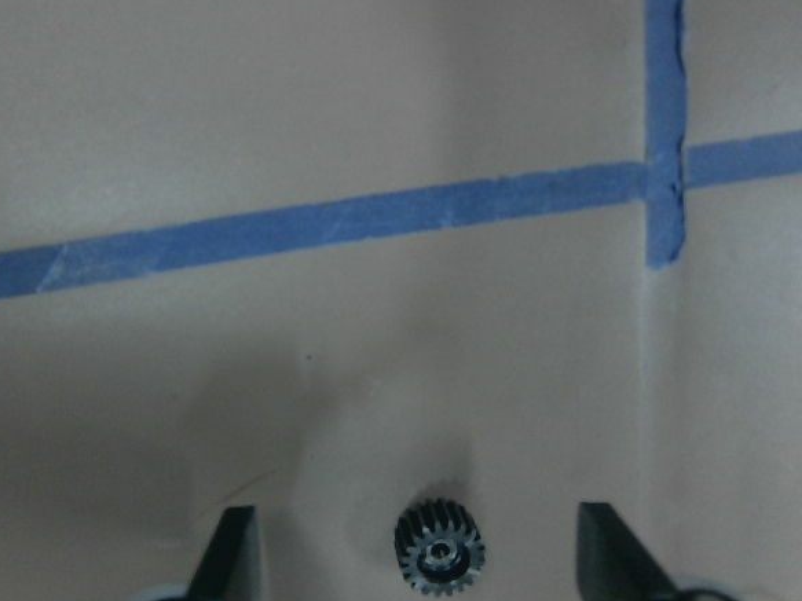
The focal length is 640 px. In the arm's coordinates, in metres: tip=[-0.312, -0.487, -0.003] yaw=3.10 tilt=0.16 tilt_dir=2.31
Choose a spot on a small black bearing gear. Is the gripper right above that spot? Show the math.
Small black bearing gear: at (440, 549)
Spot straight below the gripper: (414, 528)
Gap right in the image ≈ 0.006 m
Gap up in the image ≈ -0.007 m
Image right, in the arm's axes = (cos(yaw), sin(yaw)) = (cos(3.10), sin(3.10)) = (-0.999, 0.042)
Image up, in the arm's axes = (-sin(yaw), cos(yaw)) = (-0.042, -0.999)
Move = gap right × image right + gap up × image up = 0.006 × (-0.999, 0.042) + (-0.007) × (-0.042, -0.999) = (-0.006, 0.007) m
New position = tip + move = (-0.312, -0.487) + (-0.006, 0.007) = (-0.318, -0.480) m
Length of the move = √((-0.006)² + 0.007²) = 0.009 m
Lined up (within 0.02 m)? 0.009 < 0.02, so yes
